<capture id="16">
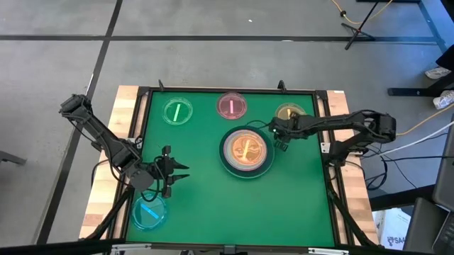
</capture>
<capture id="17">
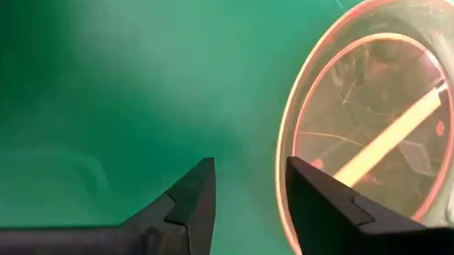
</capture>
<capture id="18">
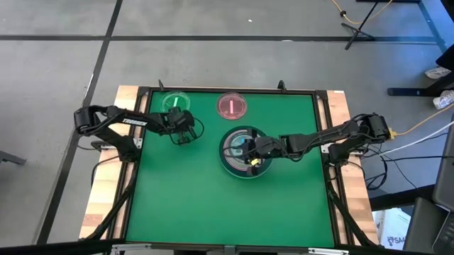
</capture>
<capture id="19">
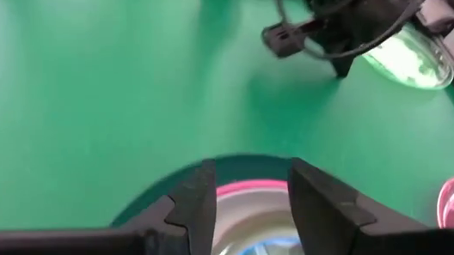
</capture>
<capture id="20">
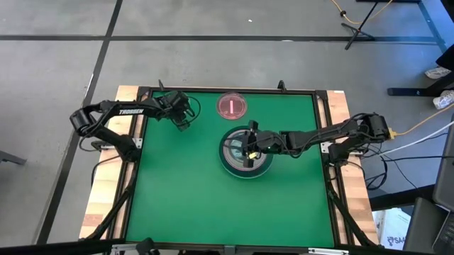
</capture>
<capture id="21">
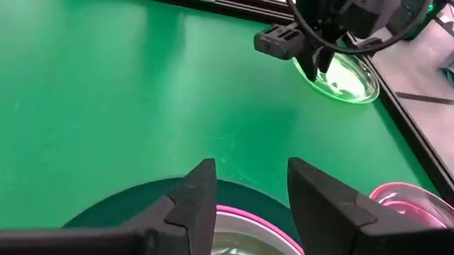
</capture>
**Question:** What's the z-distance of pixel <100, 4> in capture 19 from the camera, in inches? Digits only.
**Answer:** 14.6

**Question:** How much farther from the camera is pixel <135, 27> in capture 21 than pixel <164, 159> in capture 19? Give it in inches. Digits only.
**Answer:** 6.2

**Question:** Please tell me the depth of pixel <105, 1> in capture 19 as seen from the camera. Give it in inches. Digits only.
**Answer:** 14.9

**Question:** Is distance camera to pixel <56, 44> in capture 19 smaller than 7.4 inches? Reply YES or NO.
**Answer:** NO

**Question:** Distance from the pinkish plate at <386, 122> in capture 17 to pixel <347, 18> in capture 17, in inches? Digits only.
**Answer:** 2.3

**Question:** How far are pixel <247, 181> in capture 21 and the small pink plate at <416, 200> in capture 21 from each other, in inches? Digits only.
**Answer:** 8.3

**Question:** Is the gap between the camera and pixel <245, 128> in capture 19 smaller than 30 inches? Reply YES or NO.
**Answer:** YES

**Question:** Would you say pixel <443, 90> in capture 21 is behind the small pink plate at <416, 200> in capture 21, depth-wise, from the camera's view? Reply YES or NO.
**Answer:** YES

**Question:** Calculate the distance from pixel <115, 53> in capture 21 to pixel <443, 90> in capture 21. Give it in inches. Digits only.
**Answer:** 129.2

